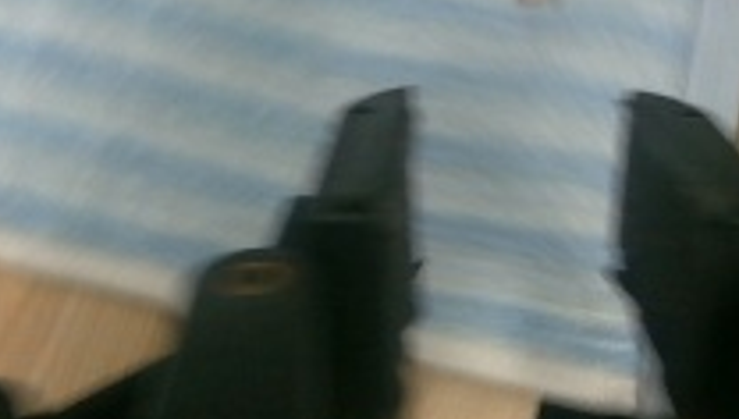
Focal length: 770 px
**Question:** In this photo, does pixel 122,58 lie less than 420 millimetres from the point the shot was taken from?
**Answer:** Yes

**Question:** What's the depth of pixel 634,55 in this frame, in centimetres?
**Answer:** 20.0

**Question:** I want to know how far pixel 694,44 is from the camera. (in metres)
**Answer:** 0.200

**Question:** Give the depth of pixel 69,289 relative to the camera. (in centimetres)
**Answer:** 19.2

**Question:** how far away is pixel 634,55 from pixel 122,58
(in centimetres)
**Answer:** 13.3

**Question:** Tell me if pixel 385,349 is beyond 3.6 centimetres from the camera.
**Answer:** Yes

